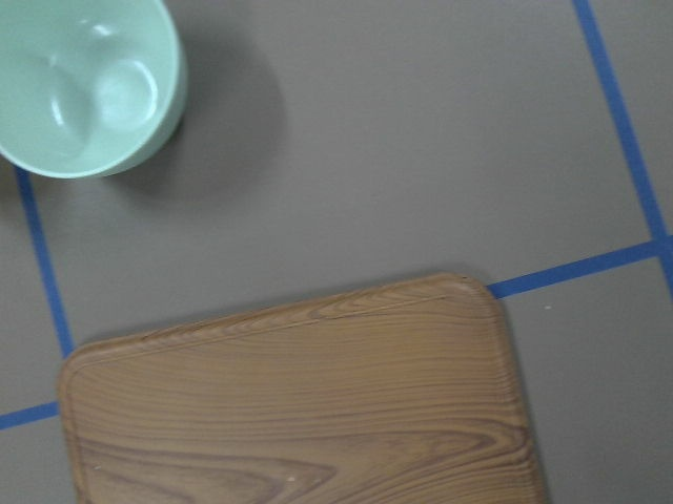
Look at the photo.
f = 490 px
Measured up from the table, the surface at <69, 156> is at 2.6 cm.
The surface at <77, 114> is 1.5 cm above the table.
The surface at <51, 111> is 2.3 cm above the table.
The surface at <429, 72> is 0.0 cm above the table.
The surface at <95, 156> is 1.8 cm above the table.
